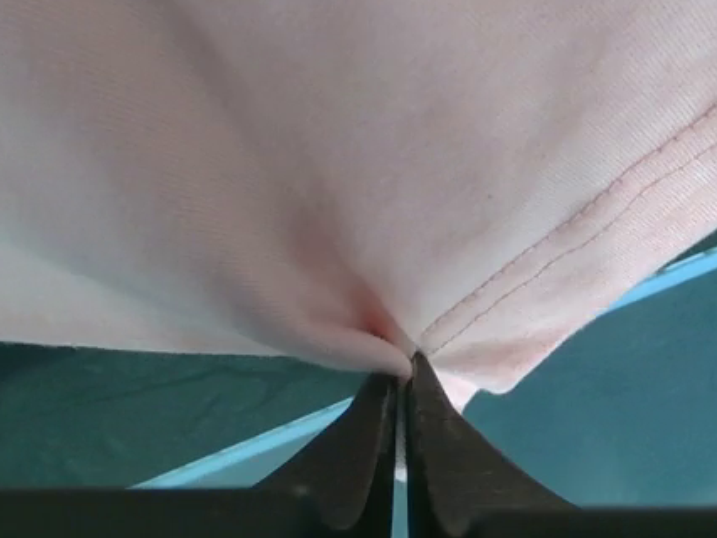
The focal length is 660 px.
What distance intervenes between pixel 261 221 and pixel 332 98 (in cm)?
2.5

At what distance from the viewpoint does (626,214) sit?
11.8 cm

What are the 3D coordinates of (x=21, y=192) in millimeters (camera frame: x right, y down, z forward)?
(-51, -12, 102)

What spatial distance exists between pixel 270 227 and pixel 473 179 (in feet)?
0.119

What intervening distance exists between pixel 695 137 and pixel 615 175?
0.015m

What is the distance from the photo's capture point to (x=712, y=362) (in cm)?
18.4

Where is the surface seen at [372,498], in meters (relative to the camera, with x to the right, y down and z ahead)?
(0.002, 0.025, 0.070)

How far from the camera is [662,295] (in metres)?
0.152

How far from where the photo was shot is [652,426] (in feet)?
0.686

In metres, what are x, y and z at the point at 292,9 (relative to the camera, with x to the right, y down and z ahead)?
(-0.009, -0.035, 0.090)

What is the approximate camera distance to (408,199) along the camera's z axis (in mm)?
116

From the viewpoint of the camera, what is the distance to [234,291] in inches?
4.66

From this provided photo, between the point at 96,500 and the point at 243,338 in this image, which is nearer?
the point at 96,500

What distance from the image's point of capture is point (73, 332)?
5.02 inches

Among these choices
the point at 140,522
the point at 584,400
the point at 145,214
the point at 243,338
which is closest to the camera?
the point at 140,522

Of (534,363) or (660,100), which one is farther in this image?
(534,363)

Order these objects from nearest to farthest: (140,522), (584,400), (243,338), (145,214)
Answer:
1. (140,522)
2. (145,214)
3. (243,338)
4. (584,400)

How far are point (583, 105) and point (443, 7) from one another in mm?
30

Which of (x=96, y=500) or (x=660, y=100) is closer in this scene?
(x=96, y=500)

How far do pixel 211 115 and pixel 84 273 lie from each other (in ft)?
0.125

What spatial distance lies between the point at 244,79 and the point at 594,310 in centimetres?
8.3

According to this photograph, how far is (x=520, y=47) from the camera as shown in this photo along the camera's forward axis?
98mm

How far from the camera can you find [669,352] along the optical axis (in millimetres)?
176
